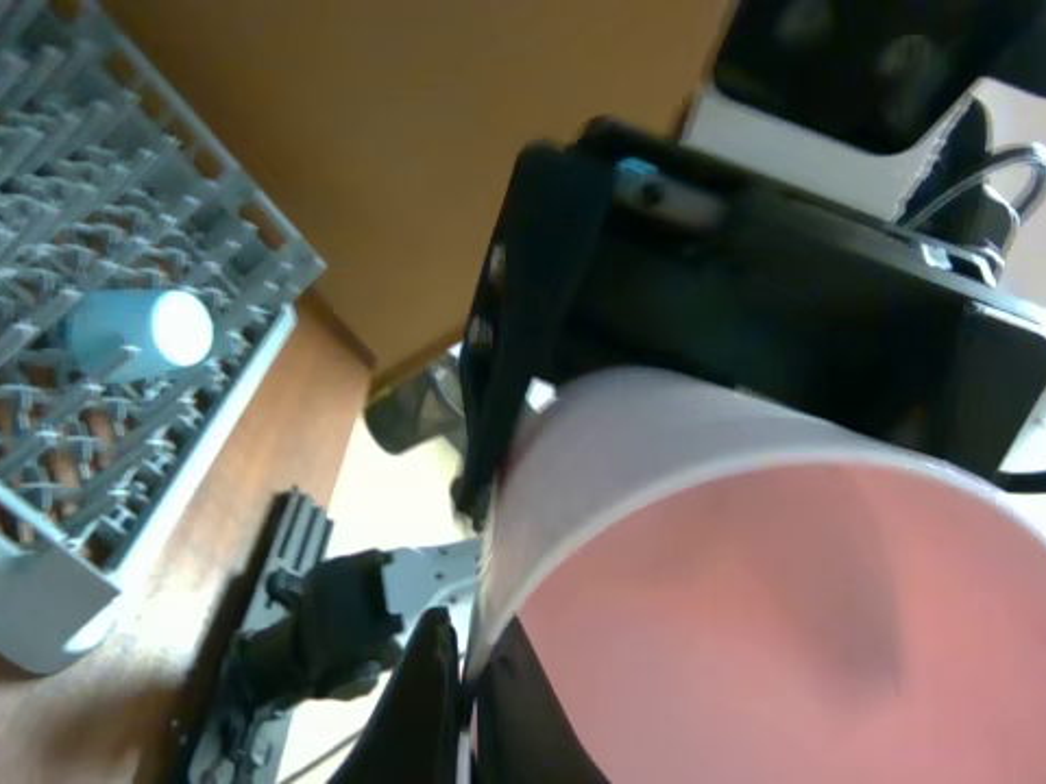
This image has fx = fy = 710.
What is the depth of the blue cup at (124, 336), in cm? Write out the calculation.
Physical size ≈ 11.4 cm
Edges: (64, 336), (212, 336)
Size in the image = 212 − 64 = 148 px
Distance = focal length × physical size / size in the image = 710 × 11.4 / 148 = 54.7 cm
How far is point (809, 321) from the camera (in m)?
0.160
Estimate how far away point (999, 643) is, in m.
0.107
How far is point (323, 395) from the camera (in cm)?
85.7
